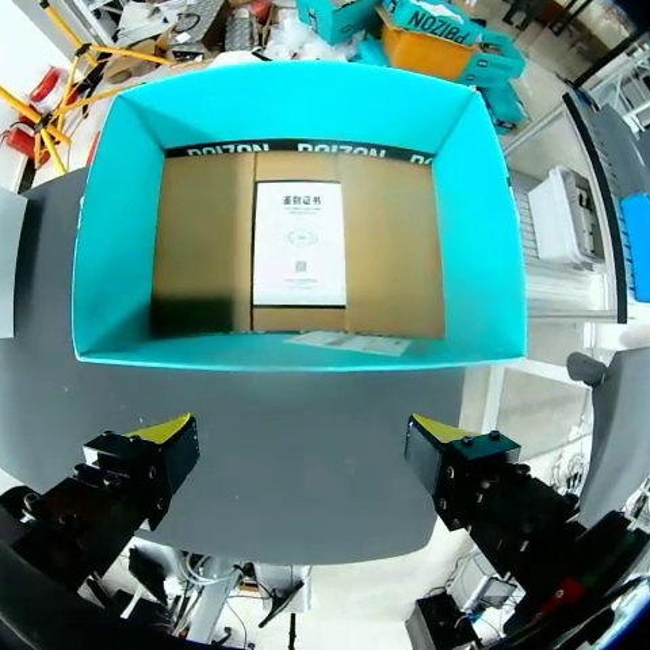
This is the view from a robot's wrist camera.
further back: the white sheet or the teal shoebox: white sheet
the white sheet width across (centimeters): 11
